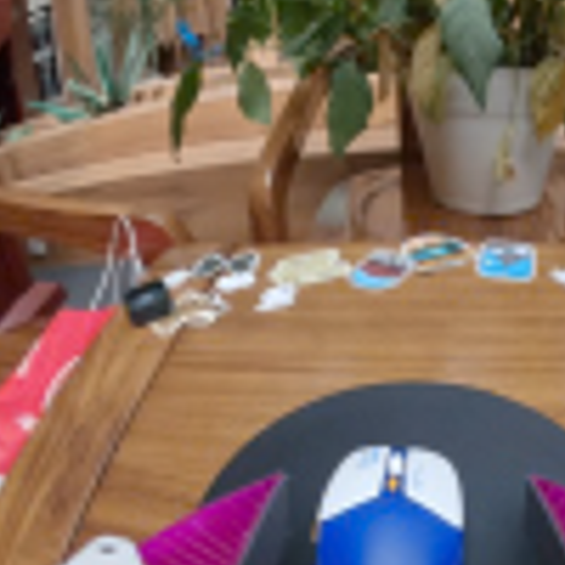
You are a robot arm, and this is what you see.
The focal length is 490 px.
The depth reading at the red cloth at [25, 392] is 57.7 cm.
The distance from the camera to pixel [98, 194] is 166.2 cm.
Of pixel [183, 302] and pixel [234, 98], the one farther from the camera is pixel [234, 98].
